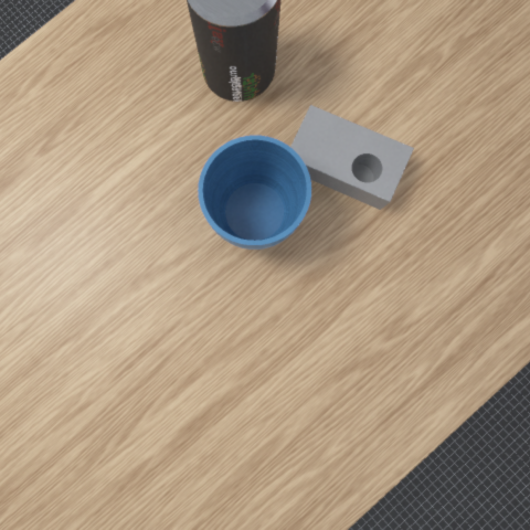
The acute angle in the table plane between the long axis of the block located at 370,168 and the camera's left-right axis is 25 degrees.
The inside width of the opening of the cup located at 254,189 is 8.2 cm.
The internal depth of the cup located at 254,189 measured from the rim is 6.7 cm.
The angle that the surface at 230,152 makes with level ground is 87 degrees.
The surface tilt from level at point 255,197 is 0 degrees.
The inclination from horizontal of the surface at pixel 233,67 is 90 degrees.
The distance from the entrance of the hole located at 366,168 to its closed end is 2.6 cm.
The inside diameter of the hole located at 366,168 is 2.8 cm.
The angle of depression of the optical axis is 83 degrees.
